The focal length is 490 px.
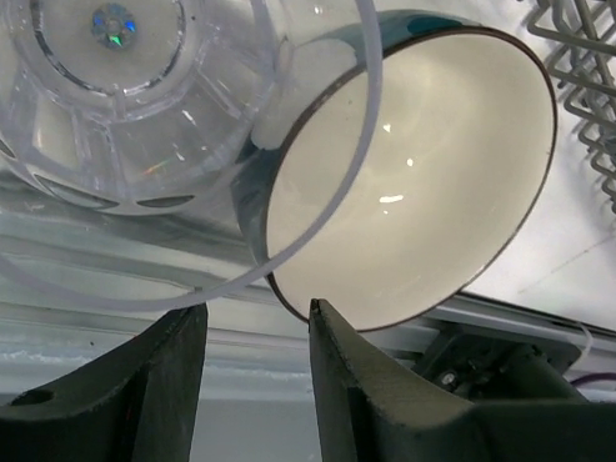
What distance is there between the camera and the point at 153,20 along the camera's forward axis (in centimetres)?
15.5

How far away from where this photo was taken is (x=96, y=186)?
17.6 cm

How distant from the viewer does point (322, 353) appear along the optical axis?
0.107 m

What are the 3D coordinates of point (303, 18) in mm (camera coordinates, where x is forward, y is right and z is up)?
(176, -2, 76)

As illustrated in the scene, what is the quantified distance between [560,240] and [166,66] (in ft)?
0.955

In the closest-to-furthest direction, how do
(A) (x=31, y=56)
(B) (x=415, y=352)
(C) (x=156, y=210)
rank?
(A) (x=31, y=56), (C) (x=156, y=210), (B) (x=415, y=352)

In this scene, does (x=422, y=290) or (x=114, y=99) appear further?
(x=422, y=290)

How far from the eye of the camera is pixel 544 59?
24.2 cm

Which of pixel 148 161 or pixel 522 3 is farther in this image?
pixel 522 3

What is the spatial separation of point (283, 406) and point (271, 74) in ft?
0.681

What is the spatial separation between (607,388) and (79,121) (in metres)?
0.630

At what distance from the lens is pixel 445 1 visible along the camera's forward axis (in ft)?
0.659

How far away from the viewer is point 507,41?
14.3 cm

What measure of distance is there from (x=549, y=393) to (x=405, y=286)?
21.7cm

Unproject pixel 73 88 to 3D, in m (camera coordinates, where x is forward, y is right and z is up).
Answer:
(0.155, -0.076, 0.047)

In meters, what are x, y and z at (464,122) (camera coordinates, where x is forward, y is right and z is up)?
(0.227, 0.070, 0.049)

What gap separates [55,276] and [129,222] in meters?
0.036

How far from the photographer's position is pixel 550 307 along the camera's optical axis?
0.397 meters

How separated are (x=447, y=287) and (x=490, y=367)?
0.207 m

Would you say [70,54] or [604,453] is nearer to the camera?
[604,453]

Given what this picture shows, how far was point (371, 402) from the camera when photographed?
2.80 inches

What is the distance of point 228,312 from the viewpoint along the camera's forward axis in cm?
23.9

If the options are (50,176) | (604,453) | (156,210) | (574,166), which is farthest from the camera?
(574,166)
